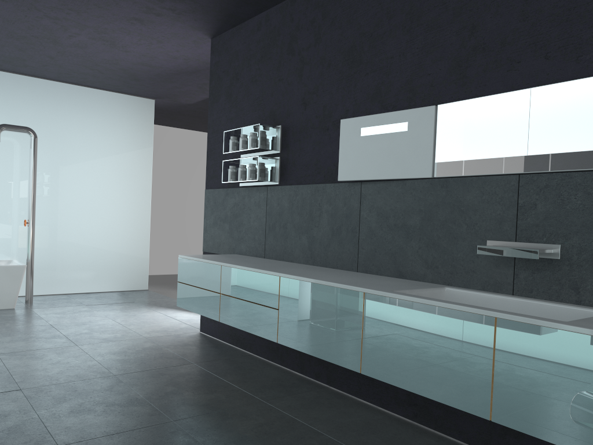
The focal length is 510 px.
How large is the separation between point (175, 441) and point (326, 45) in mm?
3609

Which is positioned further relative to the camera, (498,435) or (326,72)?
(326,72)

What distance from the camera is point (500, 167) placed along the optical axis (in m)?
3.36

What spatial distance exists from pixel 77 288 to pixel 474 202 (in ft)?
26.1

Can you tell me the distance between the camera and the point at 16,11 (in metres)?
5.96

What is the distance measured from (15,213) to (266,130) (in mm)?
5709

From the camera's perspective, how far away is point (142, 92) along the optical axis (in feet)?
31.6

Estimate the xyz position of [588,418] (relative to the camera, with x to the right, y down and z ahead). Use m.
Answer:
(1.28, 0.81, 2.25)

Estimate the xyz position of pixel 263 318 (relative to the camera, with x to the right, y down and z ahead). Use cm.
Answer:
(-28, 70, 424)

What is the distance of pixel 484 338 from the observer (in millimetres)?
2647

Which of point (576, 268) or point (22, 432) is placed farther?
point (22, 432)

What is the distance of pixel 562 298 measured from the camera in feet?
10.0

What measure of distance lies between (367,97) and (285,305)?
6.21 ft

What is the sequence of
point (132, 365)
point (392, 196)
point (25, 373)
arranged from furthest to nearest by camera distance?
point (132, 365)
point (25, 373)
point (392, 196)

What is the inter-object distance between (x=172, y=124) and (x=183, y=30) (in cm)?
675

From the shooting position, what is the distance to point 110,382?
14.9 feet

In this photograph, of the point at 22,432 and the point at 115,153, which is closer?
the point at 22,432

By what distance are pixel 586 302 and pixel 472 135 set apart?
4.28 ft

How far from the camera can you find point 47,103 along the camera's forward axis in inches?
353

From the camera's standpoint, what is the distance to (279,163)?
17.6 ft

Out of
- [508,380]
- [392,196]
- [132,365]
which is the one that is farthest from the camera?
[132,365]

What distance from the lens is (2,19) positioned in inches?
245

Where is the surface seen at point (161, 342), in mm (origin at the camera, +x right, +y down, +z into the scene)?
(-1589, 1286, 6059)
